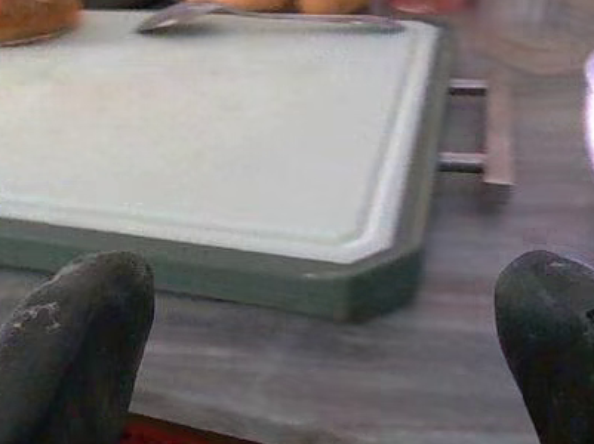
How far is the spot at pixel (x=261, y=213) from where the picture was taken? About 22.6 centimeters
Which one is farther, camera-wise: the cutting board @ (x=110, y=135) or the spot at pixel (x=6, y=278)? The cutting board @ (x=110, y=135)
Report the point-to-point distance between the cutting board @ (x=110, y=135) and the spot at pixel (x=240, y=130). About 6.3 centimeters
